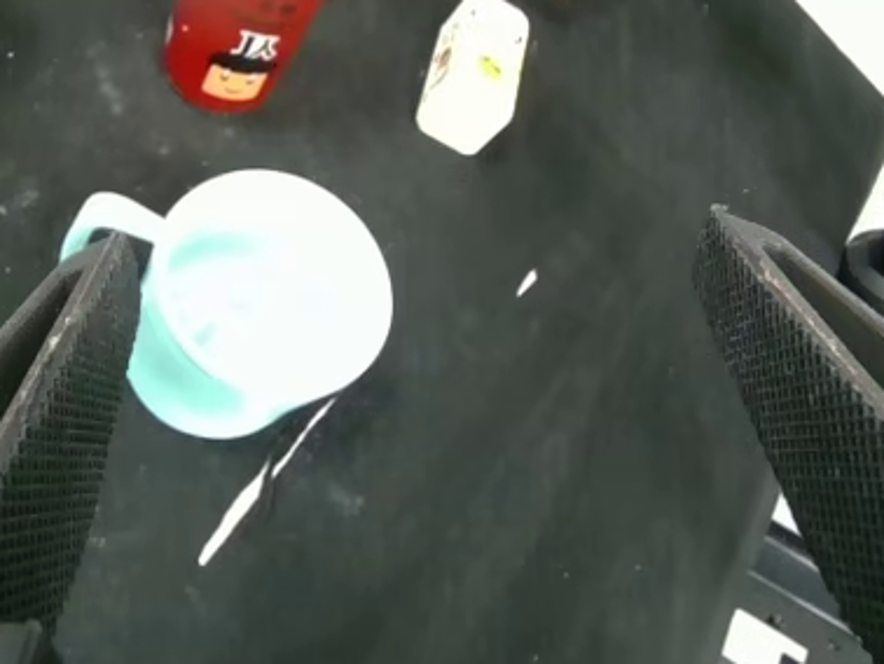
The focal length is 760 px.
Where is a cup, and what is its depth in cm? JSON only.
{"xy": [263, 330], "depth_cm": 23.5}
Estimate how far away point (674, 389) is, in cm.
43.7
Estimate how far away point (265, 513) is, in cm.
30.6
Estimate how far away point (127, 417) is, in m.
0.297
